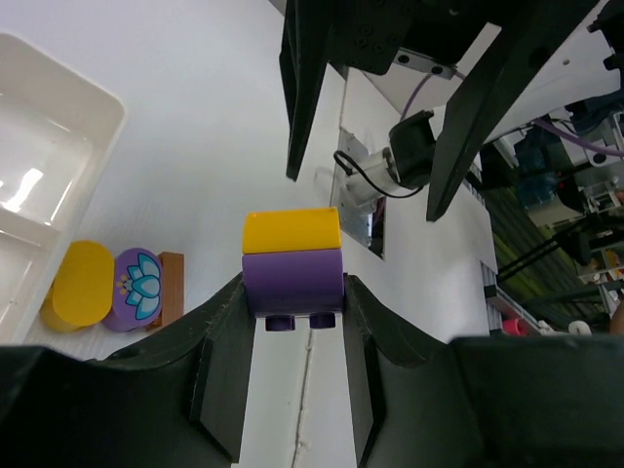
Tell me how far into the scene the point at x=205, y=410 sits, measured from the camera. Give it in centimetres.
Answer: 8.0 centimetres
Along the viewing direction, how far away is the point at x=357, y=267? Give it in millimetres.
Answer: 556 millimetres
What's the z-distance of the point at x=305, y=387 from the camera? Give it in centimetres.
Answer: 42.2 centimetres
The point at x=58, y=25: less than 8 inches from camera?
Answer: no
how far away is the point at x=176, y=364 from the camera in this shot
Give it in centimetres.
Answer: 6.6 centimetres
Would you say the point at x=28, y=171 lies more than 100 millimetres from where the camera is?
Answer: yes
